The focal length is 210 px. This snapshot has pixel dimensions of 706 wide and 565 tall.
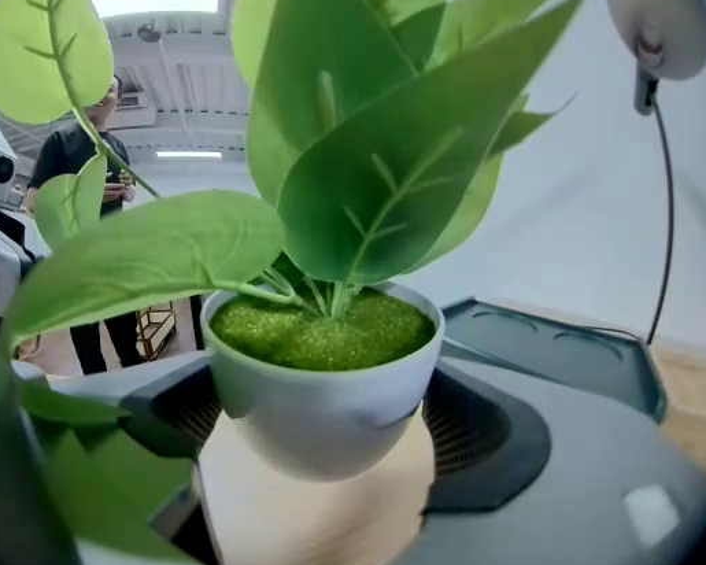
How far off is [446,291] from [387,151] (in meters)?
0.77

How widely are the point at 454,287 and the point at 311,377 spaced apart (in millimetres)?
749

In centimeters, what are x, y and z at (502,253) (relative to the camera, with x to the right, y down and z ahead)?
(44.5, -7.6, 55.6)

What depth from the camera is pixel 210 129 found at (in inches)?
89.40

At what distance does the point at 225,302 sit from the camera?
0.302ft

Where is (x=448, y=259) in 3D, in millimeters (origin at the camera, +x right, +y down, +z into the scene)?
(343, -75, 715)

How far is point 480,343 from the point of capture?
179 millimetres

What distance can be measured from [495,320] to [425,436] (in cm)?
15.0

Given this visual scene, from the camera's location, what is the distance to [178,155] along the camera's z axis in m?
2.75

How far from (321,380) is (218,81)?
11.016ft

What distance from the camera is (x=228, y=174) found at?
361.3cm

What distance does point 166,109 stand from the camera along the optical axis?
1705 millimetres

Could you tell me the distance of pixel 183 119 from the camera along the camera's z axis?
1955 mm

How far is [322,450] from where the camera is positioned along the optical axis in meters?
0.07

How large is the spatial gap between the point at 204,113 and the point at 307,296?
4038 mm

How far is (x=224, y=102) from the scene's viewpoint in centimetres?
198.7

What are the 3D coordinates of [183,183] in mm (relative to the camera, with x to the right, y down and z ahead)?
(-3520, -2029, 3144)

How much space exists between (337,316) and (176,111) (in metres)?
4.14
